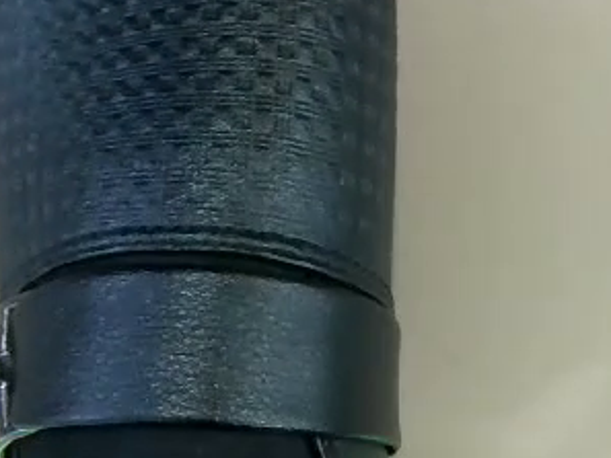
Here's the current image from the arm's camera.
Q: Need the camera-distance difference: pixel 433,358 minus pixel 338,354. [centimeters]
A: 8.4
Q: Need the camera-distance difference: pixel 486,89 minus pixel 305,383. [centimeters]
A: 6.1
Q: Compute the depth of pixel 171,265 in camera coordinates. [centimeters]
A: 10.8
Q: Please report the distance between the lens and pixel 457,19. [centimeters]
A: 16.4
Q: Is distance camera to pixel 568,128 smaller than 8 cm? Answer yes or no.
A: No.
Q: How far is pixel 568,128 from pixel 457,19 (centimeters)?
A: 3.8
